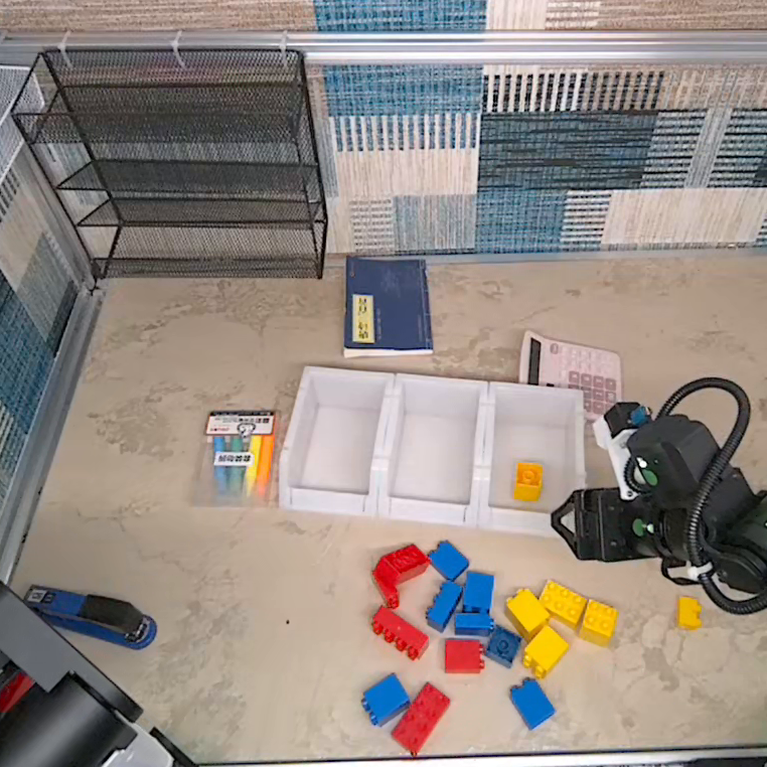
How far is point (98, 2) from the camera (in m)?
0.92
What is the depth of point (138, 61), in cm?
94.1
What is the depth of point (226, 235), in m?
1.22
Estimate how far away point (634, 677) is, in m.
0.83
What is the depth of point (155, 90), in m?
1.03
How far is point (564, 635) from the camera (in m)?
0.85
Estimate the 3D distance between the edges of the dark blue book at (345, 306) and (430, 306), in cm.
12.7
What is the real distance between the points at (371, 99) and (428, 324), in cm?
33.0
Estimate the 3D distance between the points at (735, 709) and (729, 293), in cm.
61.0
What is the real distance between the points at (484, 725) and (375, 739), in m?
0.12
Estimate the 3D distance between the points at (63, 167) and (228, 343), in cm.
34.7
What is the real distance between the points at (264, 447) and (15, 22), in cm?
61.1
